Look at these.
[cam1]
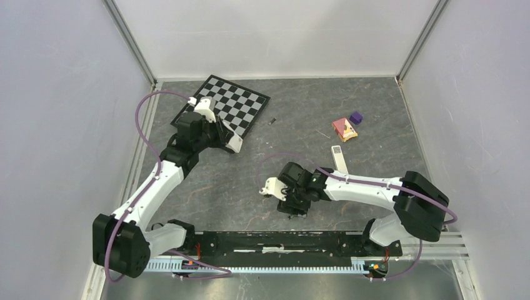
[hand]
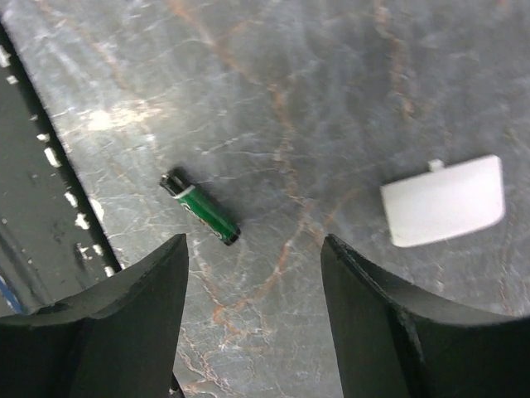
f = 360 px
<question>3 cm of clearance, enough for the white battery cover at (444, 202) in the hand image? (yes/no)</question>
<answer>No.</answer>
